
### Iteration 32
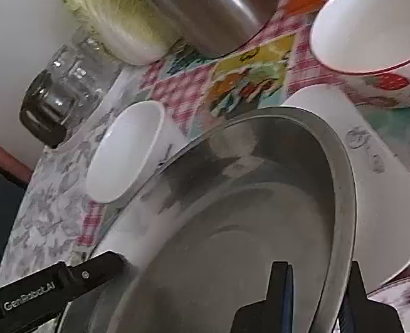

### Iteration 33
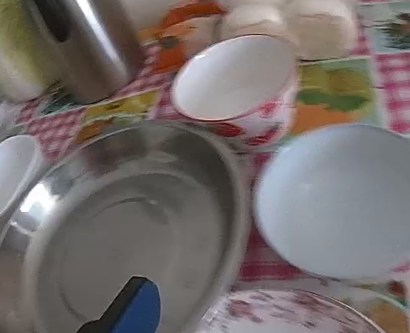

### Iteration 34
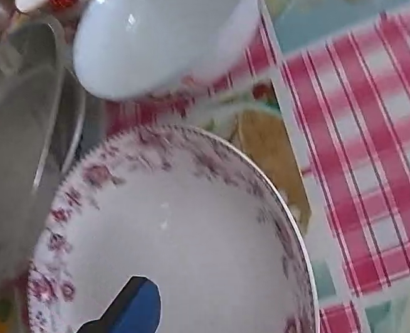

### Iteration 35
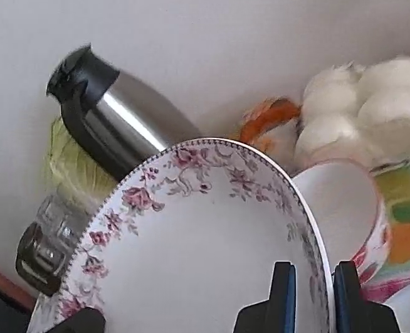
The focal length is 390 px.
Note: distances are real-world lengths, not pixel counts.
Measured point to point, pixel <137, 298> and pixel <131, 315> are 0.4 in apart.
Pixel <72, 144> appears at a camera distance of 21.0 in.
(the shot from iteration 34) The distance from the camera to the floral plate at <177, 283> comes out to 7.3 in.
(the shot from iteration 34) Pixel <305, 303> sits 5.3 in from the camera.
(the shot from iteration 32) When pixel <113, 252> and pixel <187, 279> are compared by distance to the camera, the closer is pixel <187, 279>.
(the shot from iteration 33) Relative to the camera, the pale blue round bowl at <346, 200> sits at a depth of 9.6 in.
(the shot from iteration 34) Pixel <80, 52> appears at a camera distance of 8.0 in.
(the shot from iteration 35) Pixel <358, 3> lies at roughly 17.1 in from the camera.
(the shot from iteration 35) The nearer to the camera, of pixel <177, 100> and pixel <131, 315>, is pixel <131, 315>.
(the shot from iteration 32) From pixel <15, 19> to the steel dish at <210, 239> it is 33.9 in.
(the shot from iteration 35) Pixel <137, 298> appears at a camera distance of 8.1 in.
